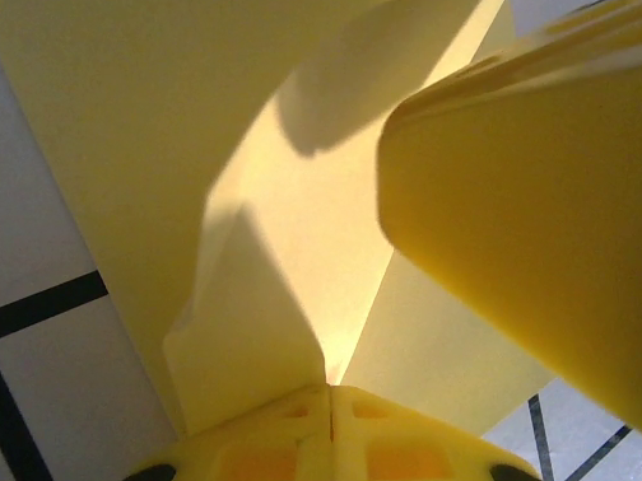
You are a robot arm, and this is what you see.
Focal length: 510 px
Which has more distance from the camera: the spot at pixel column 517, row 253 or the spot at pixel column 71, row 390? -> the spot at pixel column 71, row 390
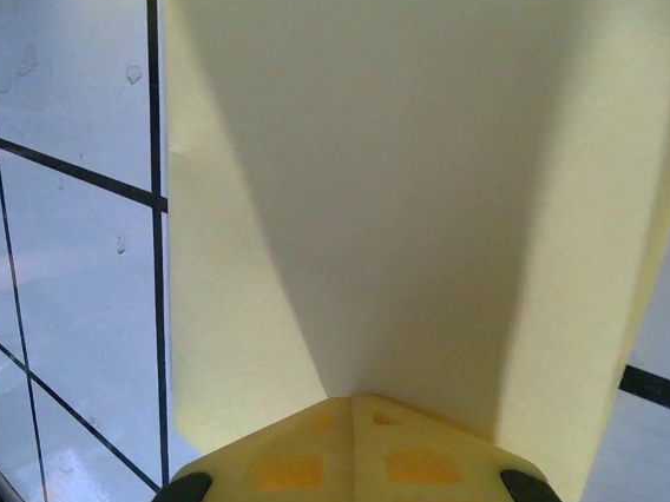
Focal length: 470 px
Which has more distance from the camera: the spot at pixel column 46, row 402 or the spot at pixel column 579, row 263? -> the spot at pixel column 46, row 402
